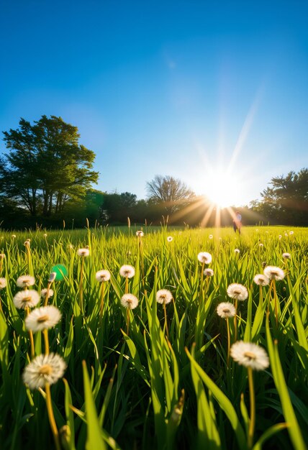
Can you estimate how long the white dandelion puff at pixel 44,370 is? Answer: 4.8 centimetres
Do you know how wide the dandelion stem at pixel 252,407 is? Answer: 0.4 centimetres
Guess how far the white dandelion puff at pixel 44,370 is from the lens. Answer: 27.4 centimetres
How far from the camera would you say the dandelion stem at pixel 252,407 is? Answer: 24.1 centimetres
